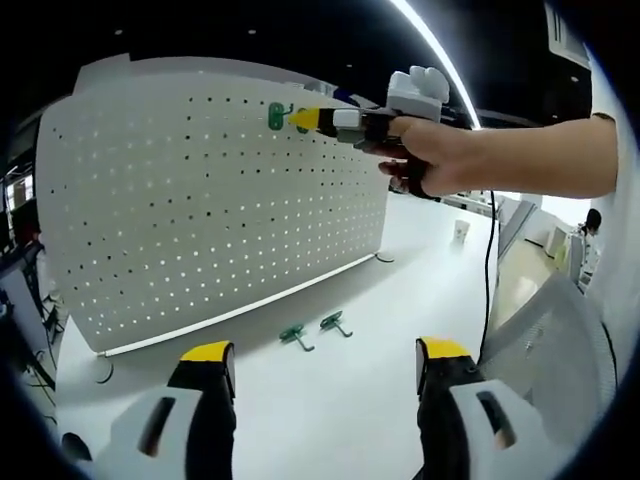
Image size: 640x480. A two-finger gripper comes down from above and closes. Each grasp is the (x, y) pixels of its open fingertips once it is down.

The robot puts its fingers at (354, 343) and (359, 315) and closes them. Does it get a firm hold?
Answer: No

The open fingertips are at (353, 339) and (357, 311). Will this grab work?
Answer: No

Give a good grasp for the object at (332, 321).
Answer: [[328, 312], [335, 333]]

